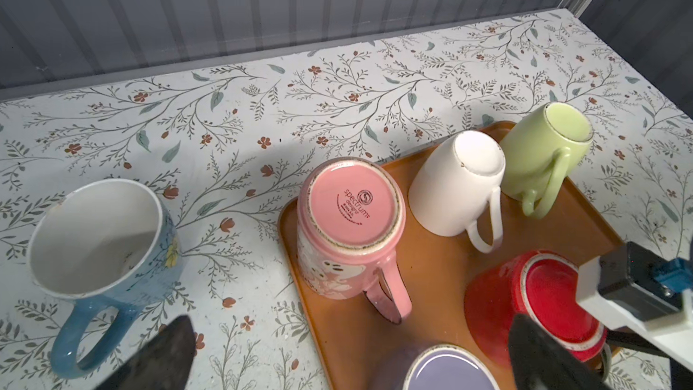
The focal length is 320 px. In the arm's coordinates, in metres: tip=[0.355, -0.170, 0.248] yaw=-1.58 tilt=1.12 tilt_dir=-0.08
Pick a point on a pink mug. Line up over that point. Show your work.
Pink mug: pixel (350, 206)
Spot straight below the gripper: (316, 380)
Gap right in the image ≈ 0.015 m
Gap up in the image ≈ 0.098 m
Image right, in the arm's axes = (cos(yaw), sin(yaw)) = (cos(-1.58), sin(-1.58)) = (-0.009, -1.000)
Image up, in the arm's axes = (-sin(yaw), cos(yaw)) = (1.000, -0.009)
Move = gap right × image right + gap up × image up = 0.015 × (-0.009, -1.000) + 0.098 × (1.000, -0.009) = (0.098, -0.016) m
Target = tip + move = (0.355, -0.170) + (0.098, -0.016) = (0.453, -0.186) m
Length of the move = √(0.098² + (-0.016)²) = 0.099 m
Lined up already (within 0.02 m)? 0.099 ≥ 0.02, so no
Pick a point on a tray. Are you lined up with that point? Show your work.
Tray: pixel (435, 270)
Spot straight below the gripper: (316, 380)
Gap right in the image ≈ 0.123 m
Gap up in the image ≈ 0.093 m
Image right, in the arm's axes = (cos(yaw), sin(yaw)) = (cos(-1.58), sin(-1.58)) = (-0.009, -1.000)
Image up, in the arm's axes = (-sin(yaw), cos(yaw)) = (1.000, -0.009)
Move = gap right × image right + gap up × image up = 0.123 × (-0.009, -1.000) + 0.093 × (1.000, -0.009) = (0.092, -0.124) m
Target = tip + move = (0.355, -0.170) + (0.092, -0.124) = (0.447, -0.294) m
Length of the move = √(0.092² + (-0.124)²) = 0.154 m
Lined up (within 0.02 m)? 0.154 ≥ 0.02, so no
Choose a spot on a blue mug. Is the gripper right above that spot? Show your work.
Blue mug: pixel (104, 241)
Spot straight below the gripper: (316, 380)
Gap right in the image ≈ -0.196 m
Gap up in the image ≈ 0.093 m
Image right, in the arm's axes = (cos(yaw), sin(yaw)) = (cos(-1.58), sin(-1.58)) = (-0.009, -1.000)
Image up, in the arm's axes = (-sin(yaw), cos(yaw)) = (1.000, -0.009)
Move = gap right × image right + gap up × image up = -0.196 × (-0.009, -1.000) + 0.093 × (1.000, -0.009) = (0.095, 0.195) m
Target = tip + move = (0.355, -0.170) + (0.095, 0.195) = (0.450, 0.025) m
Length of the move = √(0.095² + 0.195²) = 0.217 m
Lined up (within 0.02 m)? 0.217 ≥ 0.02, so no
